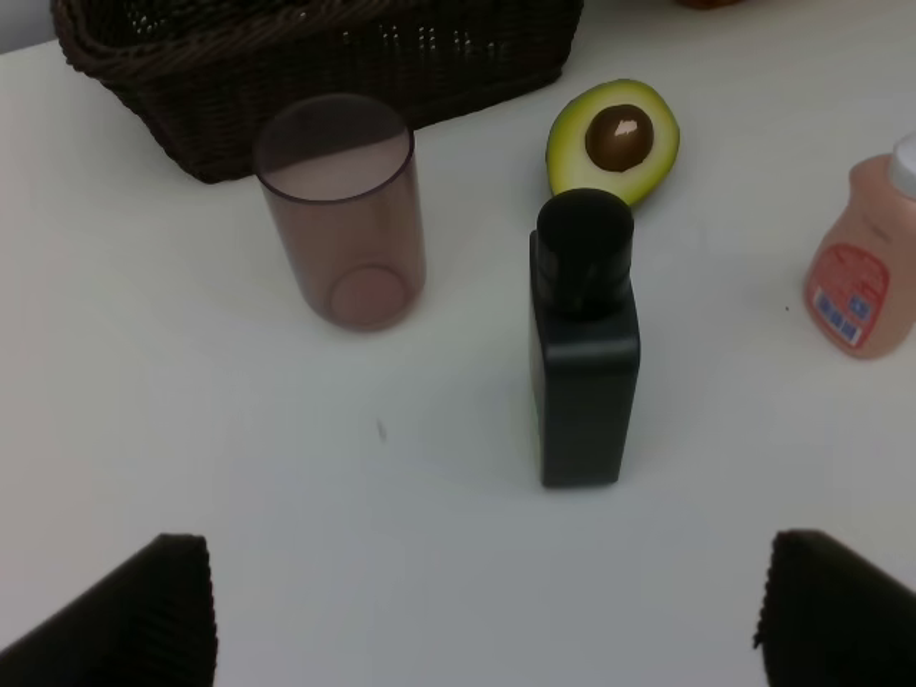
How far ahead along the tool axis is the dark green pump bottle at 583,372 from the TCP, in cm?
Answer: 16.8
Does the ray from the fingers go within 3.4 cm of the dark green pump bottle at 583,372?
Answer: No
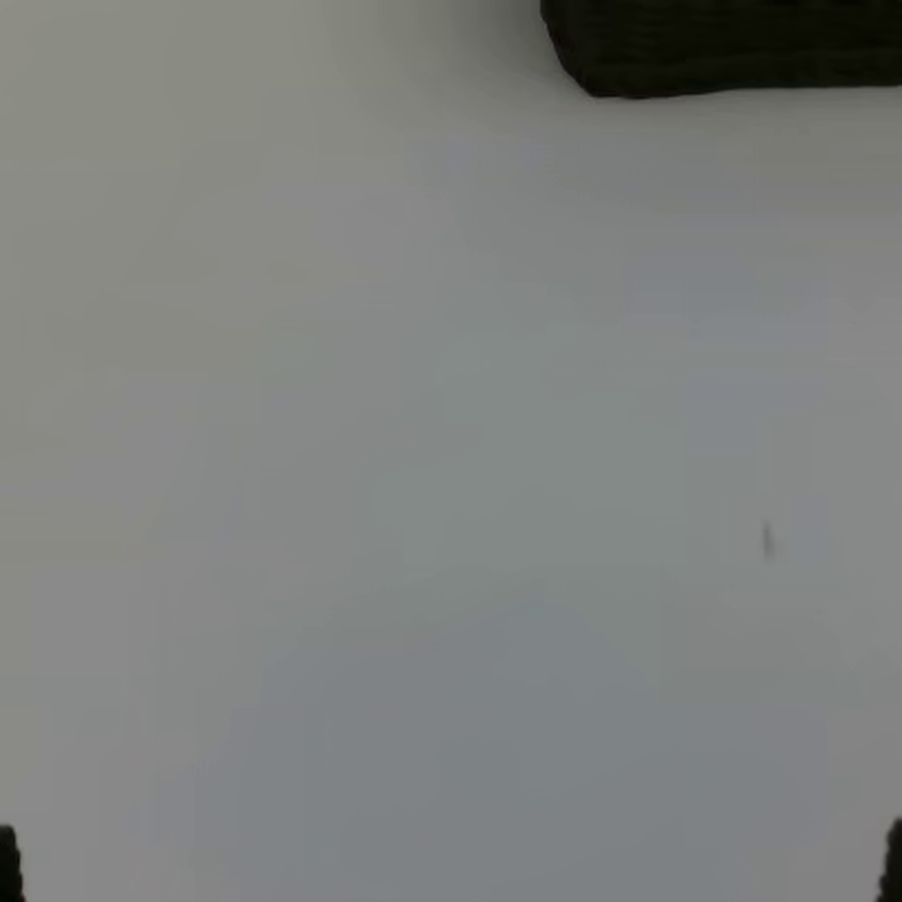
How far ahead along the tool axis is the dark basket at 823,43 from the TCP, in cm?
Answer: 38.2
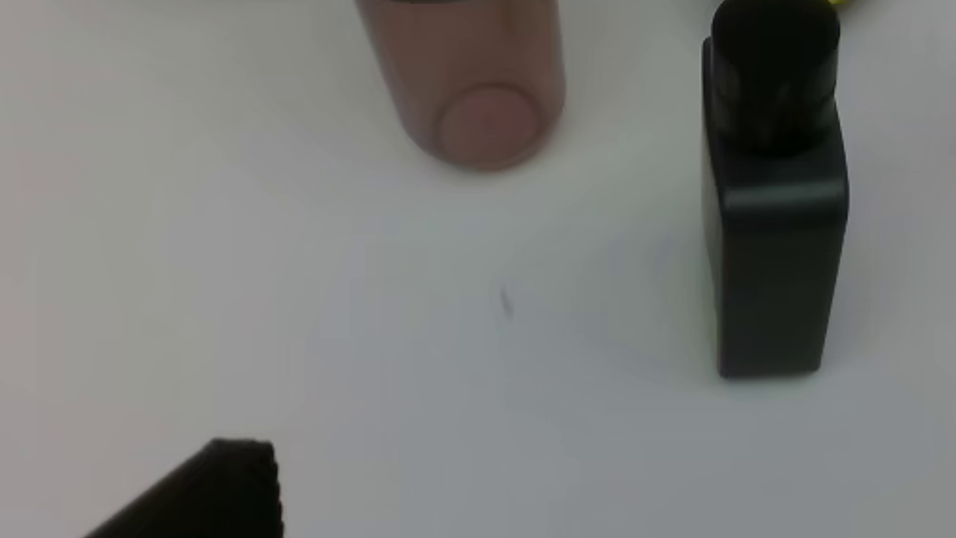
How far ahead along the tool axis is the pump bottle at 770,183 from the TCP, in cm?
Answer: 16.4
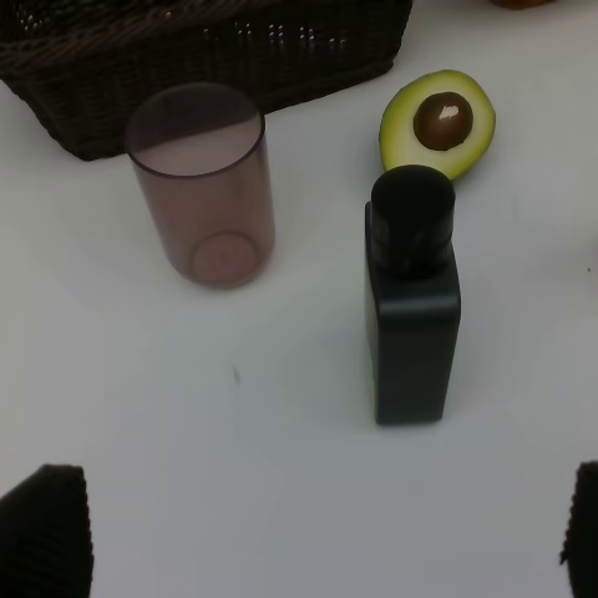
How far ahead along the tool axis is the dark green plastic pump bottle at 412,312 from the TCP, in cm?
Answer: 16.1
